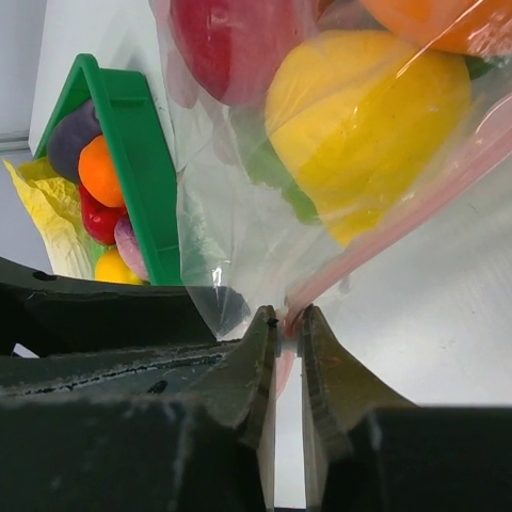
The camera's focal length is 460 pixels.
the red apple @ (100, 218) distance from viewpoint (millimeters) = 485
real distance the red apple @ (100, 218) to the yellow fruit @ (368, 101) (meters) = 0.396
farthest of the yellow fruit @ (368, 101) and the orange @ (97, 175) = orange
